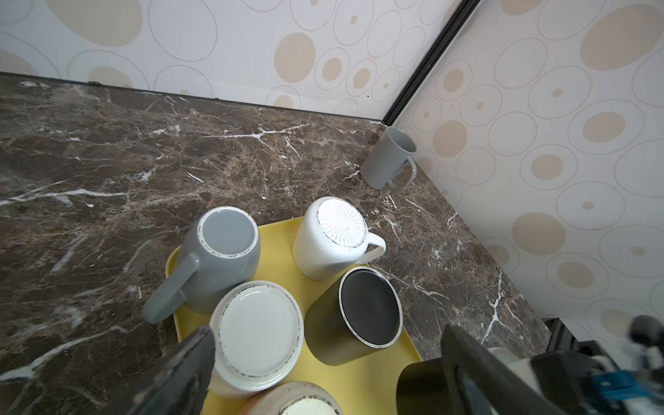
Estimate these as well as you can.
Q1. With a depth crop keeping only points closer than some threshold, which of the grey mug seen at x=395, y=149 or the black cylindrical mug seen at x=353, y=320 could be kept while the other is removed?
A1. The black cylindrical mug.

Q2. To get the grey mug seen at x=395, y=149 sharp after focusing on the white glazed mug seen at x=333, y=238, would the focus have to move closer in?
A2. No.

